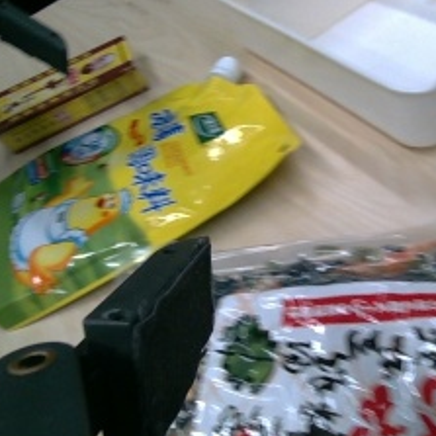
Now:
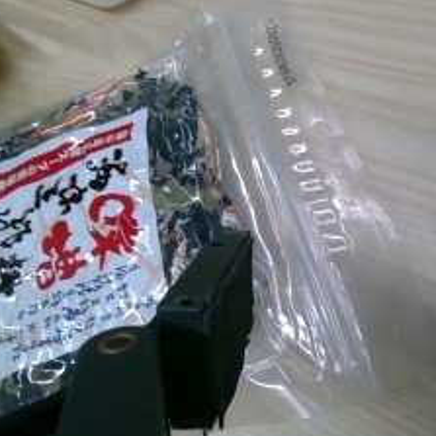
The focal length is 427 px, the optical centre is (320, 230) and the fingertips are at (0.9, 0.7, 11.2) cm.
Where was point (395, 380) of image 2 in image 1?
out of view
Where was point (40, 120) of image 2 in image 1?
[348, 251]
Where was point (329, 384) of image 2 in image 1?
out of view
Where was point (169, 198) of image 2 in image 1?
out of view
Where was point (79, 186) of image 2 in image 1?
[404, 353]
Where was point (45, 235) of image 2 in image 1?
[364, 395]
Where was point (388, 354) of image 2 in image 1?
out of view
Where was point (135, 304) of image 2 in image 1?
out of view
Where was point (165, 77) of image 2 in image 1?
out of view
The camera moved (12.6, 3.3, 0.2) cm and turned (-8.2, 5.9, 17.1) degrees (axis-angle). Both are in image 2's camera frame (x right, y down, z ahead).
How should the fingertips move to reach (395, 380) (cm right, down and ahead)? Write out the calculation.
Match in image 1: out of view, so can't triangulate
Estimated depth ≈ 13.5 cm
Right of the camera = (x − centre x) × depth / focal length = (395 − 320) × 13.5 / 427 = 2.4 cm
Down from the camera = (y − centre y) × depth / focal length = (380 − 230) × 13.5 / 427 = 4.7 cm
Offset = (right, down, depth) − fingertips = (2.4, 4.7, 13.5) − (0.9, 0.7, 11.2) = (1.5, 4.0, 2.3) cm
Between the fingers? no
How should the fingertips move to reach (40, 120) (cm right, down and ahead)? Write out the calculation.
Match in image 1: (348, 251)
Lens distortion: small
Corrected for the turn = (348, 251) rotated by (8.2, -5.9, -17.1) degrees = (300, 188)
Parallax in x = 300 − 40 = 260 px
Pixels from centre = 300 − 320 = -20 px
Depth = (focal length × move right − pixels from centre × move ahead) / parallax = (427 × 12.6 − (-20) × 0.2) / 260 = (5380.2 − (-4)) / 260 = 5384.2 / 260 = 20.7 cm
Right of the camera ≈ -13.8 cm
Down from the camera ≈ -5.4 cm
Offset = (right, down, depth) − fingertips = (-13.8, -5.4, 20.7) − (0.9, 0.7, 11.2) = (-14.7, -6.1, 9.5) cm
Between the fingers? no
